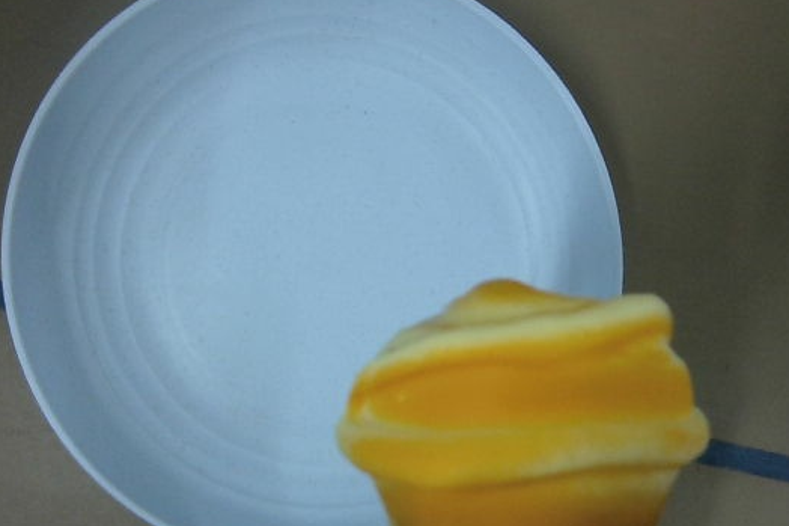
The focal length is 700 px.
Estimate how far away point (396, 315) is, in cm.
25.1
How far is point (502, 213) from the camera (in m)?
0.250
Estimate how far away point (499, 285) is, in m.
0.139
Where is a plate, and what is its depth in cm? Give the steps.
Location: (303, 143)
Edges: (90, 472), (487, 10)
Apparent size = √((487 − 90)² + (472 − 10)²) = 609 px
Physical size ≈ 19.7 cm
Depth = focal length × physical size ÷ apparent size = 700 × 19.7 ÷ 609 = 22.6 cm
